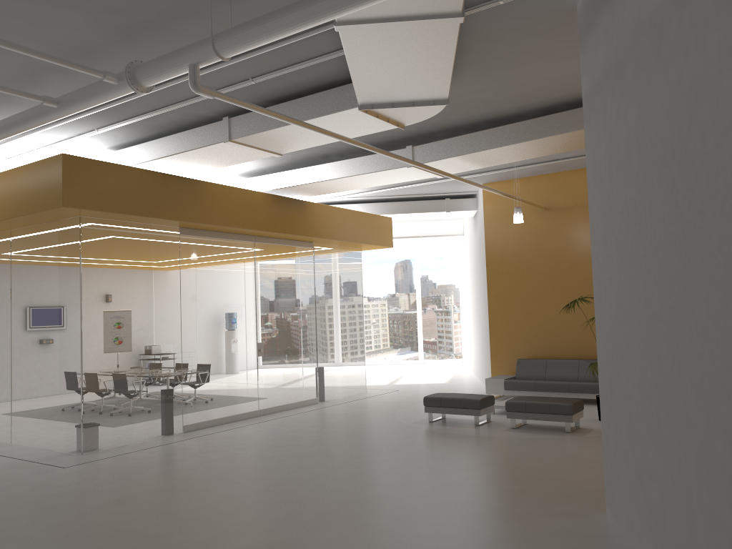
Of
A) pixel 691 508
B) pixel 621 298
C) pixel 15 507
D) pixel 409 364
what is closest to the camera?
pixel 691 508

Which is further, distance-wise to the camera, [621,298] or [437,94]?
[437,94]

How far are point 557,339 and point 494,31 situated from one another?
26.0 feet

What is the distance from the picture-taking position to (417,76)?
6.28 metres

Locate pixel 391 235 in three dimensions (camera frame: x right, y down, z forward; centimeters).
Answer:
(59, -90, 1466)

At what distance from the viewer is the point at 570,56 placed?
6.92 m

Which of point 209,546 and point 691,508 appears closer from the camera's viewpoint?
point 691,508

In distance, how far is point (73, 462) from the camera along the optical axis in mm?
8176

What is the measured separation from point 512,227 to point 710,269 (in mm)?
10110

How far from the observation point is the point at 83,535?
5.36 meters

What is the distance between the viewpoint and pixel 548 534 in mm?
4994

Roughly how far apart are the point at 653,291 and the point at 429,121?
18.0ft

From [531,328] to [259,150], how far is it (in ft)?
23.3

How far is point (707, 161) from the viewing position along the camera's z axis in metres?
3.35

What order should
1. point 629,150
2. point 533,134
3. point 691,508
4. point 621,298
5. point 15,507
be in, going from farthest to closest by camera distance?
point 533,134, point 15,507, point 621,298, point 629,150, point 691,508

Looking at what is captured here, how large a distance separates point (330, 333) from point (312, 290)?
1046mm

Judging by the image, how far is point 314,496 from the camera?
627cm

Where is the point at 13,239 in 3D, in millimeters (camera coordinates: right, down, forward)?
(-5460, -537, 9812)

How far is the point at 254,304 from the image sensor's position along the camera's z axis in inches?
454

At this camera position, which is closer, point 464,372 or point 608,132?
point 608,132

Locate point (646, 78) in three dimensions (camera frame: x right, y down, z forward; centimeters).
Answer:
(184, -128, 415)

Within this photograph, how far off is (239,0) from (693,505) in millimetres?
5056

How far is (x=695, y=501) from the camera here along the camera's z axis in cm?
367
